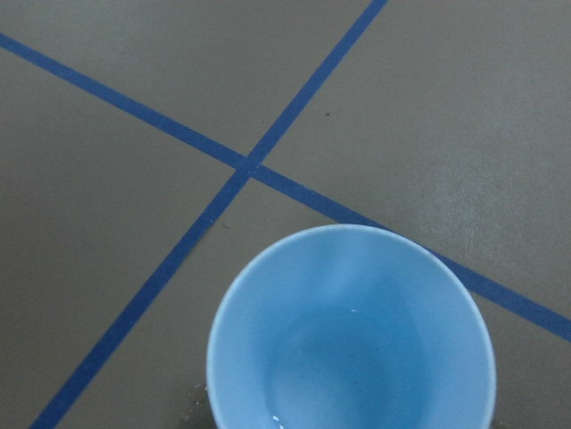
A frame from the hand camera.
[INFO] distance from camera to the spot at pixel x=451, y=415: 12.1 cm
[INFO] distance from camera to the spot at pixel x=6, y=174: 25.0 cm
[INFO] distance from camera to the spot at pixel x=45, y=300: 21.2 cm
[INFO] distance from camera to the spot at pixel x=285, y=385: 18.2 cm
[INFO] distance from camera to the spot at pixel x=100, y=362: 19.6 cm
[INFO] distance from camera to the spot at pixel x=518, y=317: 19.4 cm
